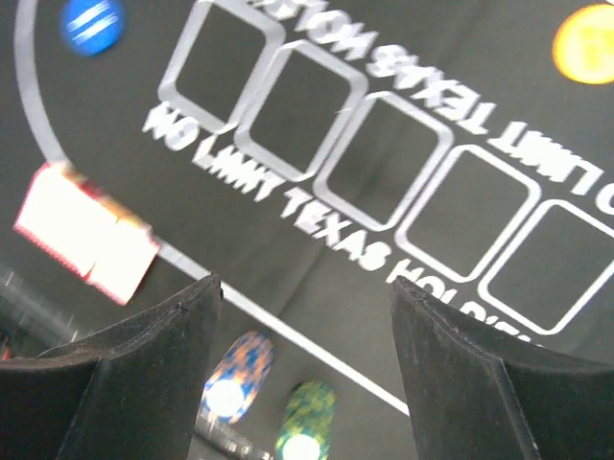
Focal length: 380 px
To wedge a folded napkin into the gap between the blue disc at pixel (92,23) and the yellow disc at pixel (582,48), which side of the blue disc at pixel (92,23) should it go against, from the camera's view: right or left? right
Would a gripper entering from the right border of the photo reach the yellow disc at pixel (582,48) sooner than one entering from the left border? yes
